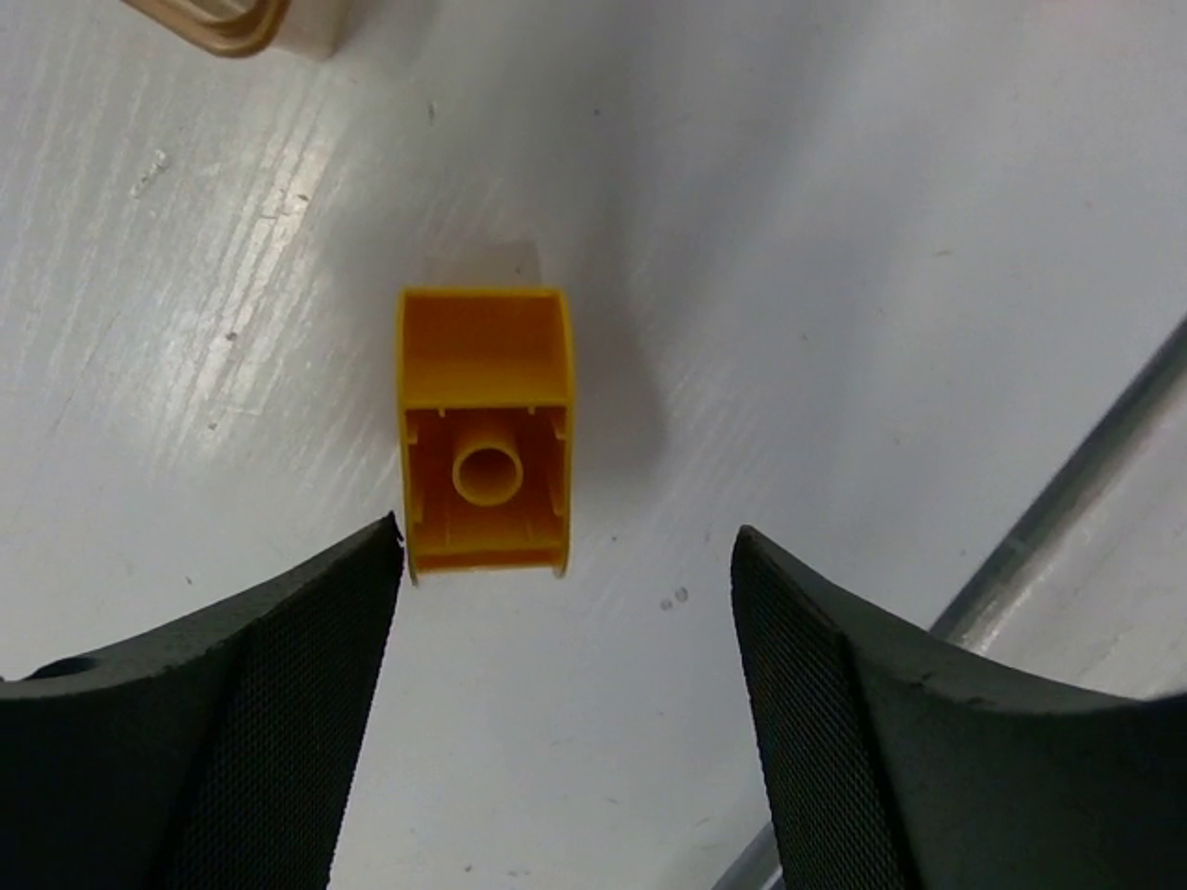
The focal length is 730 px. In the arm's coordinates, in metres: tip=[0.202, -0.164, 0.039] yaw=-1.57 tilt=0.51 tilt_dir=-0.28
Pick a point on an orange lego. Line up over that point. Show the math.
Orange lego: at (486, 432)
Spot straight below the gripper: (562, 535)
Offset right in the image ≈ -0.014 m
Offset up in the image ≈ 0.025 m
Image right, in the arm's axes = (cos(yaw), sin(yaw)) = (cos(-1.57), sin(-1.57)) = (0.001, -1.000)
Image up, in the arm's axes = (-sin(yaw), cos(yaw)) = (1.000, 0.001)
Move = offset right × image right + offset up × image up = -0.014 × (0.001, -1.000) + 0.025 × (1.000, 0.001) = (0.025, 0.014) m
New position = tip + move = (0.202, -0.164) + (0.025, 0.014) = (0.227, -0.150) m
Distance to move = √(0.025² + 0.014²) = 0.029 m
Lined up to begin with (within 0.02 m)? 0.029 ≥ 0.02, so no
